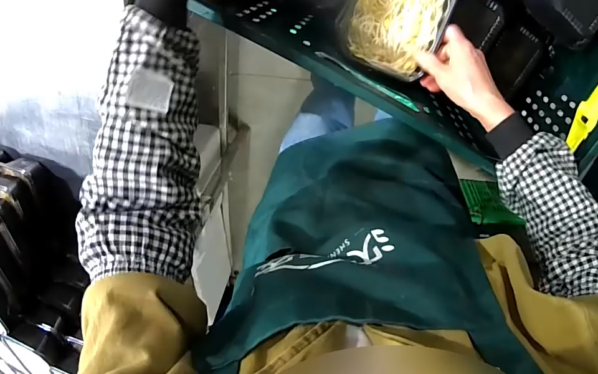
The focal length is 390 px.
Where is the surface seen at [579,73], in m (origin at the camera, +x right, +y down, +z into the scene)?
(0.433, -0.167, 0.461)

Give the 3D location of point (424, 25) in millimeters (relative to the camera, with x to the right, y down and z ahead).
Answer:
(156, -202, 435)

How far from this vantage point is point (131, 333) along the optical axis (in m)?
0.23

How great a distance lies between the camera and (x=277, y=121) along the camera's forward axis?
5.486ft

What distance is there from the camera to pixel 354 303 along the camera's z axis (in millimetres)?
263

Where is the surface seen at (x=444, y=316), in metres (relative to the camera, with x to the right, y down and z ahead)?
(0.098, 0.092, 0.245)

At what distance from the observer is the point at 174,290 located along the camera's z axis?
10.85 inches

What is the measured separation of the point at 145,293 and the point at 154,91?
0.525 ft

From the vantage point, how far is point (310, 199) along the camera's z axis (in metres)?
0.53

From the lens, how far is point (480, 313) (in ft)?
0.80

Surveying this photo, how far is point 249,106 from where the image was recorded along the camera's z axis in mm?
1478

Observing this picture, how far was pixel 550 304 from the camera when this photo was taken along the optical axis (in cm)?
22.0

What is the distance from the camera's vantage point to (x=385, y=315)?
0.812ft
